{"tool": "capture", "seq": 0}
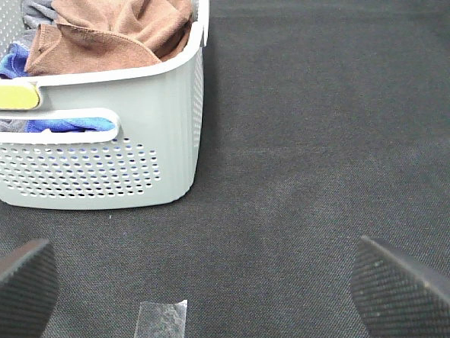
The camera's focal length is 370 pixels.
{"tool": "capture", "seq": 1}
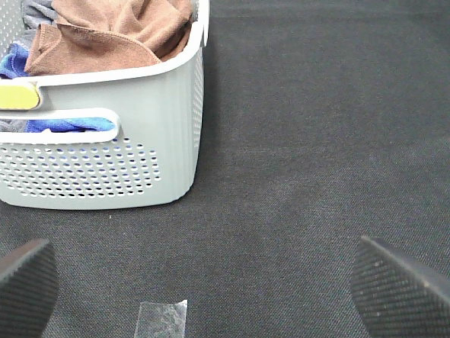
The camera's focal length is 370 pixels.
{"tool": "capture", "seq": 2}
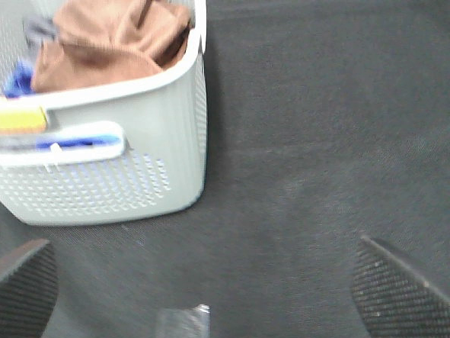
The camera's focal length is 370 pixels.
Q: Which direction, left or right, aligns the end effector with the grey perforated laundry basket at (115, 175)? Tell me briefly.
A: Left, no doubt.
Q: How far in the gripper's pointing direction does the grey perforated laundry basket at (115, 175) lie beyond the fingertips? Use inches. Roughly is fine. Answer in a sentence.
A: The grey perforated laundry basket at (115, 175) is 9 in ahead.
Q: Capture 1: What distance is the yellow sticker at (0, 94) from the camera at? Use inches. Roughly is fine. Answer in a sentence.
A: It's roughly 11 in from the lens.
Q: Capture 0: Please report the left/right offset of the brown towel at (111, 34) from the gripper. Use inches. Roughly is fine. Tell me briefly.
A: Probably 4 in left.
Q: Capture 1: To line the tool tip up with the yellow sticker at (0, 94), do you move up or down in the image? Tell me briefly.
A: Up in the wrist-cam view.
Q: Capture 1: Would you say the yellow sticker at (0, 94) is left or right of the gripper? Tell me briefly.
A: Left for the yellow sticker at (0, 94).
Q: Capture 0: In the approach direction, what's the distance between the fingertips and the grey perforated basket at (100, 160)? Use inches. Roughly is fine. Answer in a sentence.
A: The grey perforated basket at (100, 160) is 9 in ahead.
